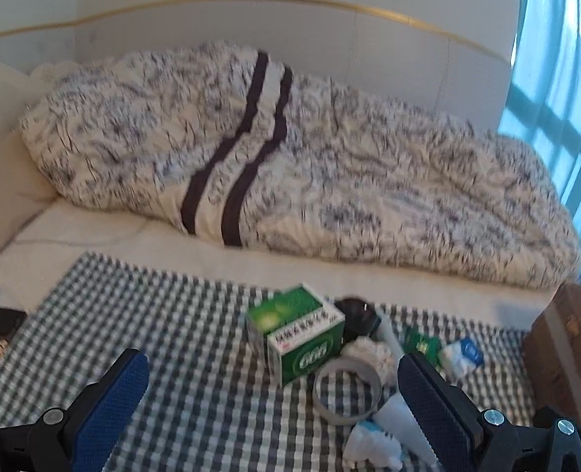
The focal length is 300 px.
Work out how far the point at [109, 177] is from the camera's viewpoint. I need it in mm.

586 millimeters

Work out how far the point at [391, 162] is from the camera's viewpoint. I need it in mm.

759 millimeters

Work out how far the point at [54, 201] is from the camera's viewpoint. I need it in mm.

632 millimeters

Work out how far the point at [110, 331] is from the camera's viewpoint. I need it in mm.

357 millimeters

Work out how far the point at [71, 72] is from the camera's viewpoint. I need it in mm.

661 millimeters

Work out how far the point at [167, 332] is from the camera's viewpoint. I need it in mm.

377 millimeters

